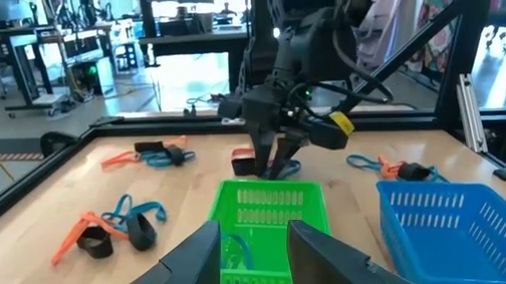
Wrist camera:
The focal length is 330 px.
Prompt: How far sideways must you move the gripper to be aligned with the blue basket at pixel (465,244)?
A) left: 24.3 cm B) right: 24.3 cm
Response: B) right: 24.3 cm

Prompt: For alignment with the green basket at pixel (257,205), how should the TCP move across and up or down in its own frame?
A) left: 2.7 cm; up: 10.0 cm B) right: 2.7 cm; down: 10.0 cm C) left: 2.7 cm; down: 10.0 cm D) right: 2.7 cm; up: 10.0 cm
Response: B) right: 2.7 cm; down: 10.0 cm

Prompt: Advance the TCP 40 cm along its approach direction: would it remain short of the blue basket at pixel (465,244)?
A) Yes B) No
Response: B) No

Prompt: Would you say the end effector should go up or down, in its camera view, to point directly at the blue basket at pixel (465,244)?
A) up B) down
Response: B) down

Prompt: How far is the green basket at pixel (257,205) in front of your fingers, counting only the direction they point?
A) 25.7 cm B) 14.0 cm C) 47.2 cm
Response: A) 25.7 cm

